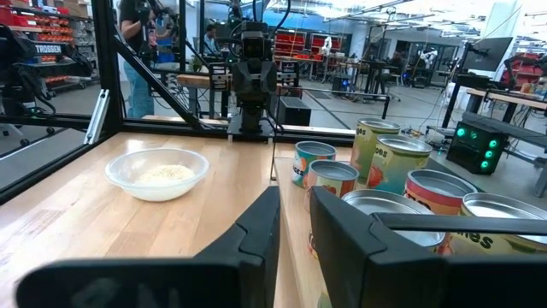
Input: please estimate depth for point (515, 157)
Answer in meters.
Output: I'd estimate 3.90 m.
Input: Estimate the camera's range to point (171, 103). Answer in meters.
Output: Estimated at 0.73 m.
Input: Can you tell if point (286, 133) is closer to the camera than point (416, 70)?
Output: yep
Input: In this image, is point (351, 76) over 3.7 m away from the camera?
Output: yep
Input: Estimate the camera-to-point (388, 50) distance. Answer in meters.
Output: It's 4.94 m away.
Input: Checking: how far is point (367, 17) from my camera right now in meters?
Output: Maybe 4.78 m.
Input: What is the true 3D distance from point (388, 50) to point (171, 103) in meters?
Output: Best guess: 5.12 m.
